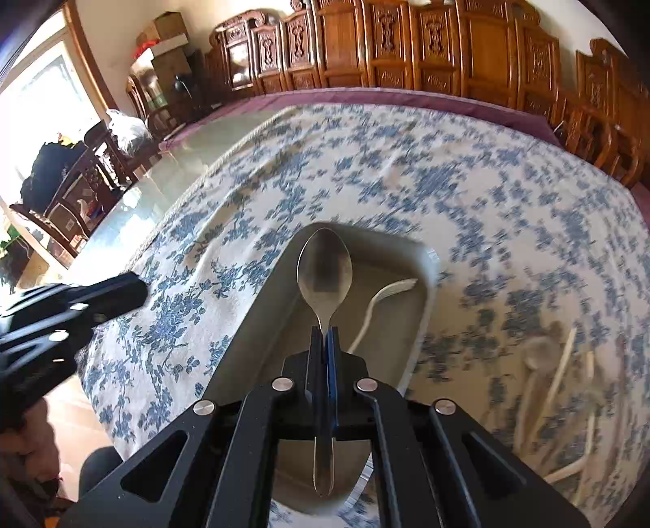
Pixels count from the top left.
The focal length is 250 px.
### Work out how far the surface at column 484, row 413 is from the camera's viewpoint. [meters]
0.147 meters

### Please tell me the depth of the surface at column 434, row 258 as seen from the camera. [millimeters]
175 millimeters

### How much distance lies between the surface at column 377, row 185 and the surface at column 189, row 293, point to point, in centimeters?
27.7 centimeters

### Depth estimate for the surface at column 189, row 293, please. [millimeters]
274 millimeters

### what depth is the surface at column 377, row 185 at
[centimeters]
31.4 centimeters

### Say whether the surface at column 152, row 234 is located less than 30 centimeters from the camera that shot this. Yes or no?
no

